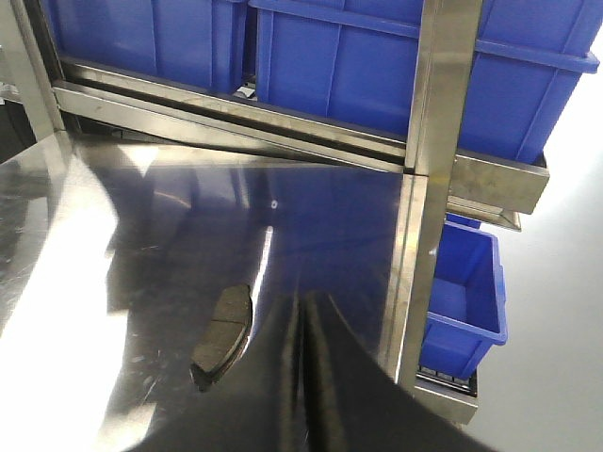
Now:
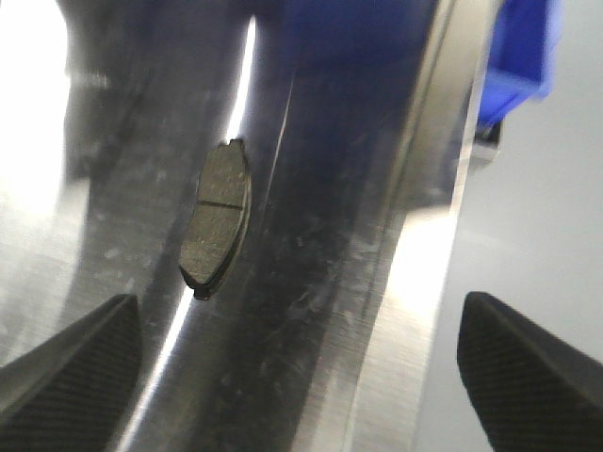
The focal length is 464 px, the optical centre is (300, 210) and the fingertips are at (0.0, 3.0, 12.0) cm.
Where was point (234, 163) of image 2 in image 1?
[241, 296]
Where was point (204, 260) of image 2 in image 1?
[212, 356]
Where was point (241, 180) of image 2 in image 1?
[246, 306]
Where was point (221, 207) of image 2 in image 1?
[229, 323]
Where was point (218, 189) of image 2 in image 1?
[227, 312]
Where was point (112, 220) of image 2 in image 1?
[143, 338]
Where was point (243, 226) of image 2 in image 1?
[244, 338]
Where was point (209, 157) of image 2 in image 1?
[224, 292]
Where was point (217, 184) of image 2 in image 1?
[227, 308]
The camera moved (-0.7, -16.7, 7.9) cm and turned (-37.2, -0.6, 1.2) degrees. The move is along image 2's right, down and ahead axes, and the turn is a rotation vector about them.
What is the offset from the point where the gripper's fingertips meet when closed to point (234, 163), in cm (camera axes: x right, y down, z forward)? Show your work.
Same point in image 1: (241, 296)
Lens distortion: small
Without the rotation = (241, 296) rotated by (37.2, 0.6, -1.2) degrees = (239, -22)
Parallax in y = -22 - 163 = -185 px
Pixels from centre = -22 - 210 = -232 px
Depth = (focal length * move down - pixels from centre * move ahead) / parallax = (464 * (-16.7) - (-232) * 7.9) / (-185) = (-7748.8 - (-1832.8)) / (-185) = -5916 / (-185) = 32.0 cm
Right of the camera = (x - centre x) * depth / focal length = (234 - 300) * 32.0 / 464 = -4.6 cm
Down from the camera = (y - centre y) * depth / focal length = (163 - 210) * 32.0 / 464 = -3.2 cm
From the fingertips = (right, down, depth) - fingertips = (-4.6, -3.2, 32.0) - (0.0, 3.0, 12.0) = (-4.6, -6.2, 20.0) cm
Would closing now pinch that exact spot? no
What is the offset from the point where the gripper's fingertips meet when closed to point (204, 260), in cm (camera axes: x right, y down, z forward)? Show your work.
Same point in image 1: (212, 356)
Lens distortion: small
Without the rotation = (212, 356) rotated by (37.2, 0.6, -1.2) degrees = (216, 45)
Parallax in y = 45 - 260 = -215 px
Pixels from centre = 45 - 210 = -165 px
Depth = (focal length * move down - pixels from centre * move ahead) / parallax = (464 * (-16.7) - (-165) * 7.9) / (-215) = (-7748.8 - (-1303.5)) / (-215) = -6445.3 / (-215) = 30.0 cm
Right of the camera = (x - centre x) * depth / focal length = (204 - 300) * 30.0 / 464 = -6.2 cm
Down from the camera = (y - centre y) * depth / focal length = (260 - 210) * 30.0 / 464 = 3.2 cm
From the fingertips = (right, down, depth) - fingertips = (-6.2, 3.2, 30.0) - (0.0, 3.0, 12.0) = (-6.2, 0.2, 18.0) cm
Would closing now pinch that exact spot? no
